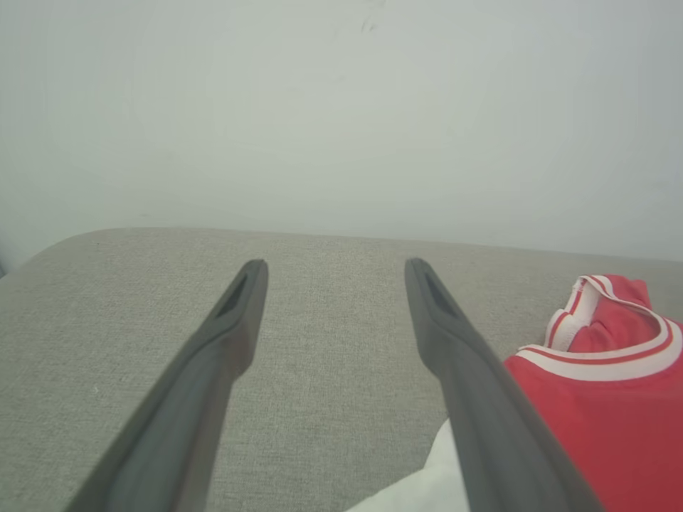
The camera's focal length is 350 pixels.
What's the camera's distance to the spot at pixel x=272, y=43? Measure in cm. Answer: 47.9 cm.
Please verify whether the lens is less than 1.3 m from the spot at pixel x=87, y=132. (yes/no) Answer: Yes.
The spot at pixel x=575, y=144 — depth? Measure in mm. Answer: 541 mm.
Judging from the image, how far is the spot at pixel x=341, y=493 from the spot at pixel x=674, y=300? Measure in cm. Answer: 41.6 cm.
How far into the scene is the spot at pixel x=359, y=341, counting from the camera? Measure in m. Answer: 0.283 m.
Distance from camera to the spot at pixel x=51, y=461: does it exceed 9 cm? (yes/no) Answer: Yes.
